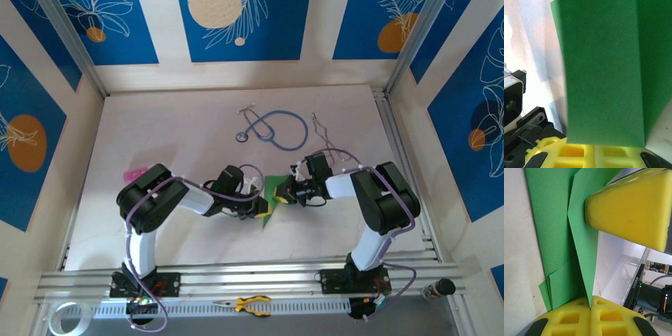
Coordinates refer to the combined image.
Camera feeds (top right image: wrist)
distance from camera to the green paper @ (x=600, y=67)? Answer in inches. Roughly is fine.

About 2 inches from the camera.

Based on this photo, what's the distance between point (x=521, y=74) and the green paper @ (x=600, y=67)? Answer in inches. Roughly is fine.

Approximately 4 inches.

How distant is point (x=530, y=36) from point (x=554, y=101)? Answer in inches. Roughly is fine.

approx 3 inches

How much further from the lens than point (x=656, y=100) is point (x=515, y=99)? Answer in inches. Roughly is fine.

Point (x=515, y=99) is 3 inches farther back.

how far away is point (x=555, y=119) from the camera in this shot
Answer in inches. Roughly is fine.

About 8 inches from the camera.

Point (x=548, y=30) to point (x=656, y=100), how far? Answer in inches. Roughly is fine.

Somewhere around 4 inches.

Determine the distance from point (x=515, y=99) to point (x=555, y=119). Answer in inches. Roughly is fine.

3 inches or so.

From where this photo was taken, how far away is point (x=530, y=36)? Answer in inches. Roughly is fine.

Around 6 inches.

